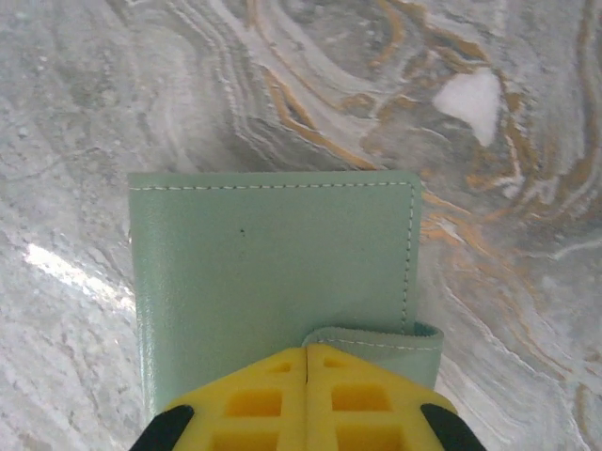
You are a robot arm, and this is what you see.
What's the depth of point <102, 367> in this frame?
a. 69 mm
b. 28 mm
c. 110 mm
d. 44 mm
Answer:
c.
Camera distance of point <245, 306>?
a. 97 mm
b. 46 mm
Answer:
a.
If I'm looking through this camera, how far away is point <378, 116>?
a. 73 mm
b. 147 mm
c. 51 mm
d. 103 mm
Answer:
d.
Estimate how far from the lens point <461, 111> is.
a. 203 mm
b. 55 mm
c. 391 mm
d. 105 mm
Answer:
d.
